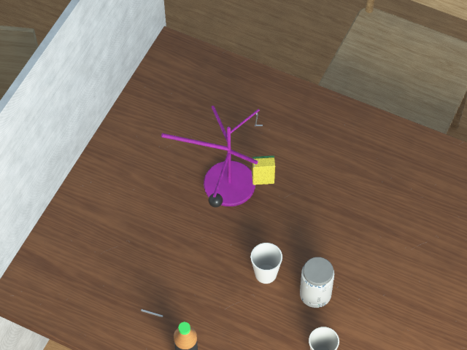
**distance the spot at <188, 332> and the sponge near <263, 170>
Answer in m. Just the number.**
0.53

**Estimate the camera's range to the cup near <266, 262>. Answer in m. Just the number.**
3.36

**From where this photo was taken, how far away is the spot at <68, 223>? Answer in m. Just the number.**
3.44

